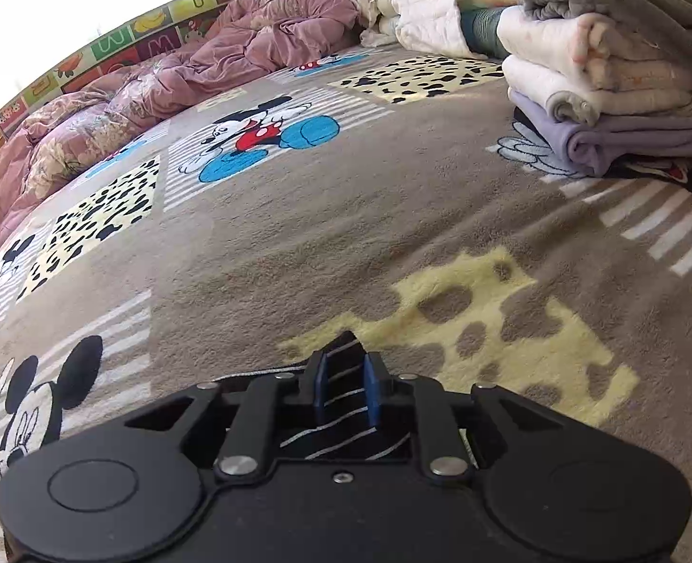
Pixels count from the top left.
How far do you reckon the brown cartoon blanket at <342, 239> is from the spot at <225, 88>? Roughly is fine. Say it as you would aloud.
thirty-seven inches
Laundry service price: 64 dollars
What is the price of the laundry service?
The laundry service costs 64 dollars.
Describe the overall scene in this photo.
A black gripper reaches over a bed covered with a brown blanket printed with cartoon mice, stripes and spotted patches, and some dark striped fabric is at its jaws. Folded cloths are stacked at the upper right, and a bunched-up pink floral cover lies along the far left side.
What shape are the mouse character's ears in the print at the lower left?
They are rounded, roughly oval.
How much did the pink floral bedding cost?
The photo can't show that.
